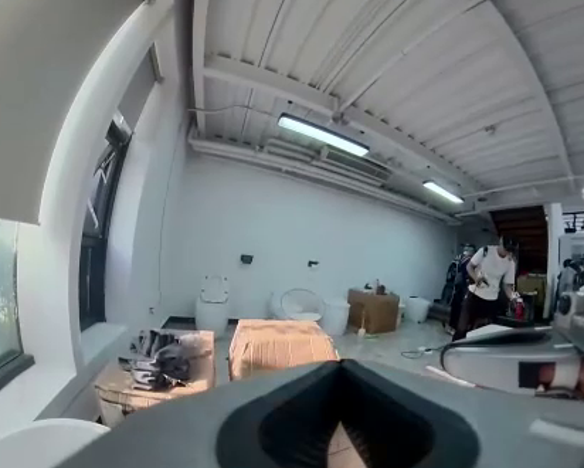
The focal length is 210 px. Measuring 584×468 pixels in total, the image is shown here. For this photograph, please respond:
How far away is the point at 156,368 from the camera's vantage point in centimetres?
75.9

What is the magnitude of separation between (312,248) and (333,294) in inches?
37.76

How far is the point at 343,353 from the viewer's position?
7.951 feet

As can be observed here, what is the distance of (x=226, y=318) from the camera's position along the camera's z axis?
9.524 ft

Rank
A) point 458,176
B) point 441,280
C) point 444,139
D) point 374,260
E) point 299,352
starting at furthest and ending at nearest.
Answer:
point 441,280 > point 374,260 > point 458,176 > point 444,139 > point 299,352

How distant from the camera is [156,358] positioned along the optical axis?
791mm

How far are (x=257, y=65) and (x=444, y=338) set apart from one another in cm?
465.8

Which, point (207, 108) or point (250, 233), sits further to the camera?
point (250, 233)

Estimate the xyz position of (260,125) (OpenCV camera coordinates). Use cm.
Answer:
(-50.2, -157.5, 305.3)

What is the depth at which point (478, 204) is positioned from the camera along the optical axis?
146.28 inches

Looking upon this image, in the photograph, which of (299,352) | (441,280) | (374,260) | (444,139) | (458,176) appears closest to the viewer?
(299,352)

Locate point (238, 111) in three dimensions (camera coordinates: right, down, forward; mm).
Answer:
(-758, -1643, 2773)

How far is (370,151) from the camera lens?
10.492ft

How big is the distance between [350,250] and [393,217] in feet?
4.547

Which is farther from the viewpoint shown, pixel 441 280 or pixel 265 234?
pixel 441 280

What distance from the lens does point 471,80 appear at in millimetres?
1376

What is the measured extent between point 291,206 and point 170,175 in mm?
1928

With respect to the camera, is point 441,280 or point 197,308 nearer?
point 197,308

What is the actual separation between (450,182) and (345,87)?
2.955 metres

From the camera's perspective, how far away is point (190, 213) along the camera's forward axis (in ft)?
10.675

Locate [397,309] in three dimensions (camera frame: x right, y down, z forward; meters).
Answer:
(1.910, 1.399, 3.447)

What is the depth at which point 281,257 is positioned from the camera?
3.623m

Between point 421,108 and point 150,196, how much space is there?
2.990 m
